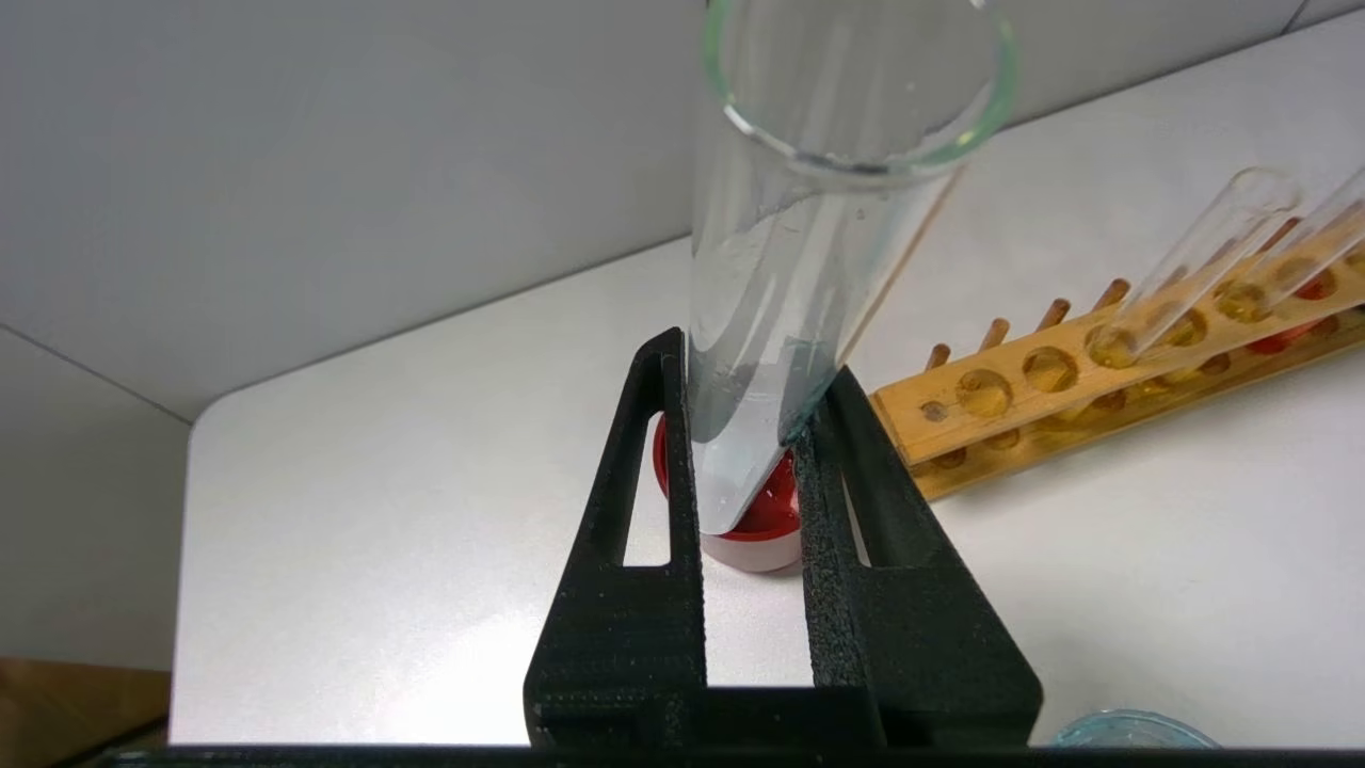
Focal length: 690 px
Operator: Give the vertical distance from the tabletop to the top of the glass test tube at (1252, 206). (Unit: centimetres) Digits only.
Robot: 18.1
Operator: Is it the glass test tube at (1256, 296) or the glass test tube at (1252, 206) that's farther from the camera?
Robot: glass test tube at (1256, 296)
